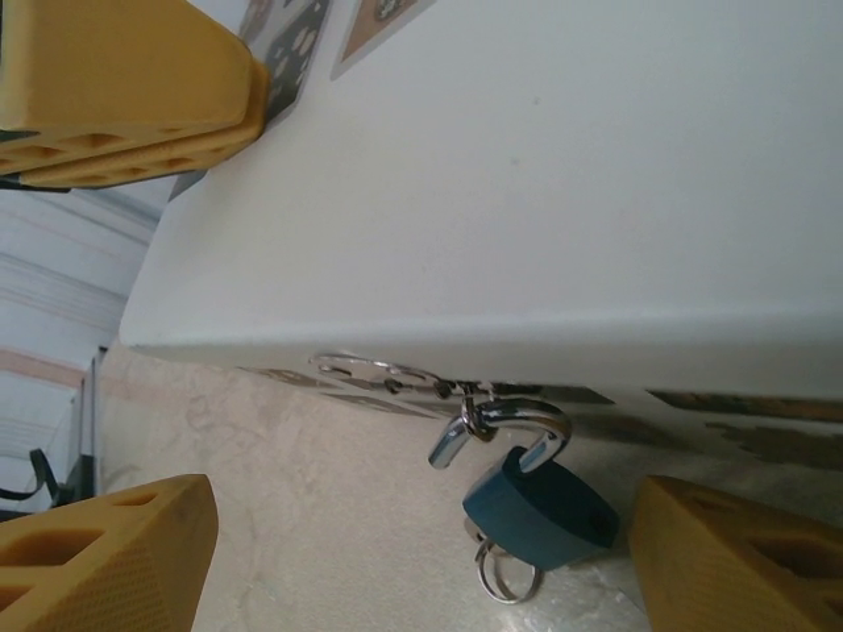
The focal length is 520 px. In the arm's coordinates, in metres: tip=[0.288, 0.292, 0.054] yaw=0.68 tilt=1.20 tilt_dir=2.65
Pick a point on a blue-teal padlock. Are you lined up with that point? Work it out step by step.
Blue-teal padlock: at (540, 506)
Going straight down, the gripper lands at: (476, 512)
Gap right in the picture: about 0.014 m
Gap up in the picture: about -0.001 m
Picture right, in the arm's axes = (cos(yaw), sin(yaw)) = (cos(0.68), sin(0.68)) = (0.778, 0.629)
Picture up, in the arm's axes = (-sin(yaw), cos(yaw)) = (-0.629, 0.778)
Move = gap right * picture right + gap up * picture up = 0.014 * (0.778, 0.629) + (-0.001) * (-0.629, 0.778) = (0.012, 0.008) m
Target = tip + move = (0.288, 0.292) + (0.012, 0.008) = (0.300, 0.300) m
Length of the move = sqrt(0.012^2 + 0.008^2) = 0.014 m
Lined up (within 0.02 m)? 0.014 < 0.02, so yes
